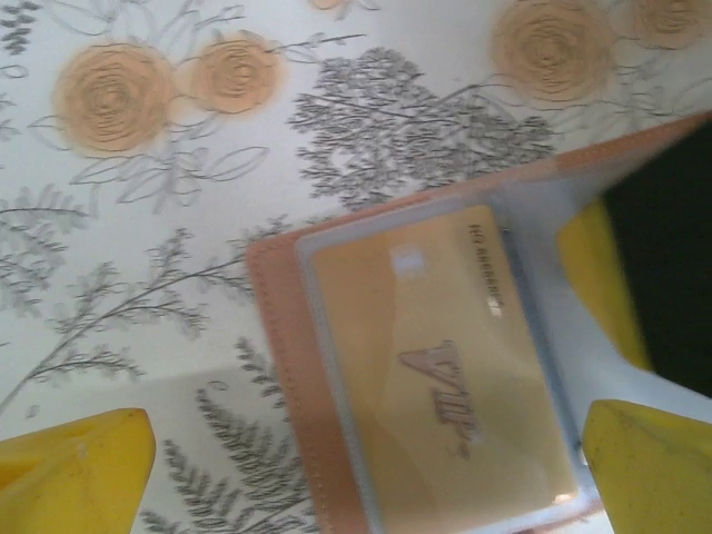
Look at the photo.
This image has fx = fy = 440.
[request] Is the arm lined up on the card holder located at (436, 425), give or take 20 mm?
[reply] No.
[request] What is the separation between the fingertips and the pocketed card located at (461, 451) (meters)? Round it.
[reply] 0.05 m.
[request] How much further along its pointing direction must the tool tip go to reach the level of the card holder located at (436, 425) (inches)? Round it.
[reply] 1 in.
